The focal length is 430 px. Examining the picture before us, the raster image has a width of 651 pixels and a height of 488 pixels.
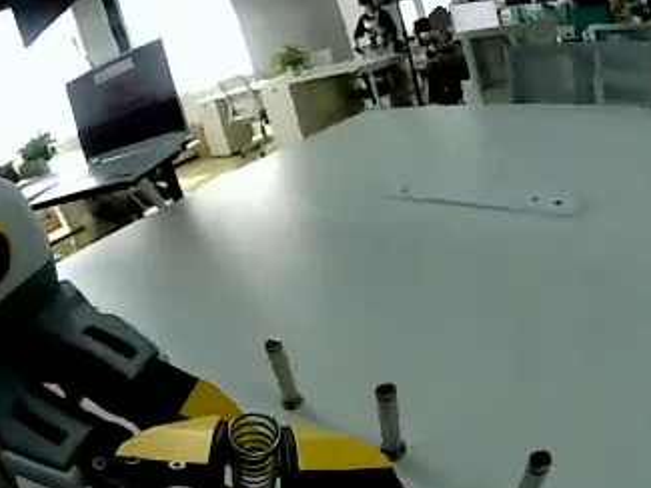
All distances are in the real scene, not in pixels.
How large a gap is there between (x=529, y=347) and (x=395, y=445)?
0.441 feet

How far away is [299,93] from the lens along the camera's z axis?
377.1cm

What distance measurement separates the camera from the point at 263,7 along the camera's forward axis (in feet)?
15.666

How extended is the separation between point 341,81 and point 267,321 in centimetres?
406.1

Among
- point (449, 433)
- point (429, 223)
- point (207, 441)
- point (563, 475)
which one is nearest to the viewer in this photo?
point (207, 441)

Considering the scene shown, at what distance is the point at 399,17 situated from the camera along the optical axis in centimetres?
345.1

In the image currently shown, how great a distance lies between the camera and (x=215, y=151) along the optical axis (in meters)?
4.580

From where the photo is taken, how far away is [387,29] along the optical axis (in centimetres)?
389.6

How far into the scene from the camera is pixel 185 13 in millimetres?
4160

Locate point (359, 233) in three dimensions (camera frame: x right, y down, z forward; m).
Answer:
(0.043, -0.013, 0.535)

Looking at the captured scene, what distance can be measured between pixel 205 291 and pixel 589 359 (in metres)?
0.405

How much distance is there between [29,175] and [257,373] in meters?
3.274

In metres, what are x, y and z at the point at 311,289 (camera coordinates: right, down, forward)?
(-0.014, 0.047, 0.443)

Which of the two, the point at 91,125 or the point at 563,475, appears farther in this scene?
the point at 91,125

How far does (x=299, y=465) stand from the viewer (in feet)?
0.290

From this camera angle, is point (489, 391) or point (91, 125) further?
point (91, 125)

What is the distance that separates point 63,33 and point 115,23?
3541 mm

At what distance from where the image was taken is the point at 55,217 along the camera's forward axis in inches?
138.34

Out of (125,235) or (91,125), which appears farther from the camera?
(91,125)

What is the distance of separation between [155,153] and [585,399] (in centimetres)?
90.5

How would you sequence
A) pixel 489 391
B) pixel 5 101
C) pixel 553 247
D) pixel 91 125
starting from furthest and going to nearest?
pixel 5 101
pixel 91 125
pixel 553 247
pixel 489 391

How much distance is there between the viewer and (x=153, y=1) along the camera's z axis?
388.4 cm

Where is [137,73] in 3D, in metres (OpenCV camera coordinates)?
(-0.429, -0.404, 0.863)
